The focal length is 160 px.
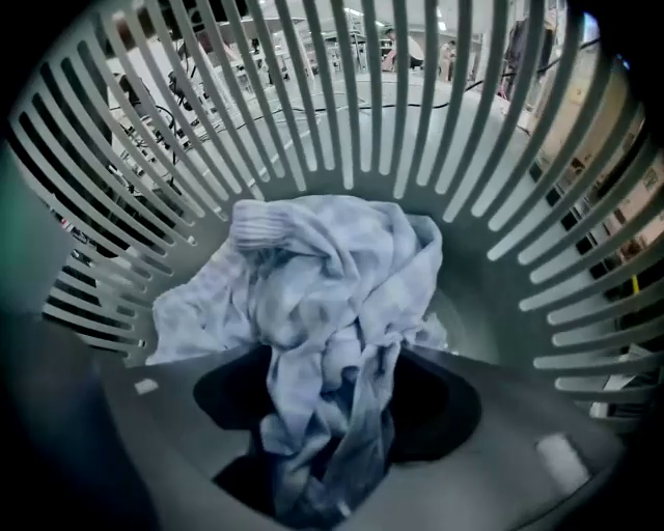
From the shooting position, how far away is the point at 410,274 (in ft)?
0.30

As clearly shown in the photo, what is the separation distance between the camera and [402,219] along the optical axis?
0.10 meters

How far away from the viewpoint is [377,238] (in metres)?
0.10

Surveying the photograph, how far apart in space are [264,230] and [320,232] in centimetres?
3.8

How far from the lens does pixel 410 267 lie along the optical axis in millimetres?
93

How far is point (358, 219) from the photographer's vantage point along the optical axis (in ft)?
0.33

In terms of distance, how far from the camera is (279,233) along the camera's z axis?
0.10 meters

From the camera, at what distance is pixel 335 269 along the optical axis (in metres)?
0.09

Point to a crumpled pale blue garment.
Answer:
(321, 280)

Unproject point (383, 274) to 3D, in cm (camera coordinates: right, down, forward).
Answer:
(3.2, 0.5, 9.5)

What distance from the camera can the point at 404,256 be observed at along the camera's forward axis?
9.6 cm

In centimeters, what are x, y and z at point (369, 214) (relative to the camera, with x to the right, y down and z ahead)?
(2.6, -3.6, 10.2)
